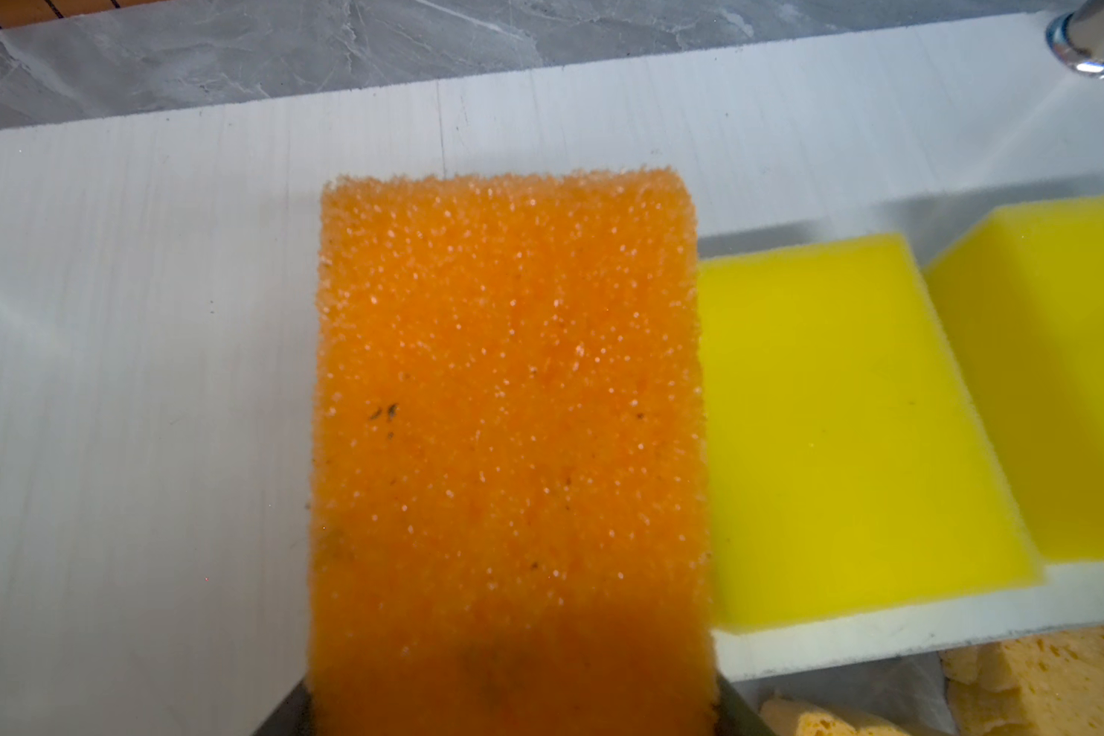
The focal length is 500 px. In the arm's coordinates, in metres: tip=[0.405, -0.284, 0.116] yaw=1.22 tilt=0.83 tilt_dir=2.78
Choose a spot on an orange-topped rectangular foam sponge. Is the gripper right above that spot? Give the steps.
Orange-topped rectangular foam sponge: at (513, 659)
Spot straight below the gripper: (509, 694)
Offset right in the picture ~ 0.001 m
Offset up in the picture ~ 0.007 m
Picture right, in the arm's axes = (cos(yaw), sin(yaw)) = (cos(1.22), sin(1.22)) = (0.344, 0.939)
Picture up, in the arm's axes = (-sin(yaw), cos(yaw)) = (-0.939, 0.344)
Move = offset right * picture right + offset up * picture up = 0.001 * (0.344, 0.939) + 0.007 * (-0.939, 0.344) = (-0.006, 0.003) m
Goal = tip + move = (0.405, -0.284) + (-0.006, 0.003) = (0.399, -0.281) m
Length of the move = sqrt((-0.006)**2 + 0.003**2) = 0.007 m
Lined up (within 0.02 m)? 0.007 < 0.02, so yes
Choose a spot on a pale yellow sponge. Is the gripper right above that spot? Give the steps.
Pale yellow sponge: at (861, 501)
Spot straight below the gripper: (509, 694)
Offset right in the picture ~ 0.080 m
Offset up in the picture ~ 0.034 m
Picture right, in the arm's axes = (cos(yaw), sin(yaw)) = (cos(1.22), sin(1.22)) = (0.344, 0.939)
Picture up, in the arm's axes = (-sin(yaw), cos(yaw)) = (-0.939, 0.344)
Move = offset right * picture right + offset up * picture up = 0.080 * (0.344, 0.939) + 0.034 * (-0.939, 0.344) = (-0.004, 0.087) m
Goal = tip + move = (0.405, -0.284) + (-0.004, 0.087) = (0.401, -0.197) m
Length of the move = sqrt((-0.004)**2 + 0.087**2) = 0.087 m
Lined up (within 0.02 m)? 0.087 >= 0.02, so no
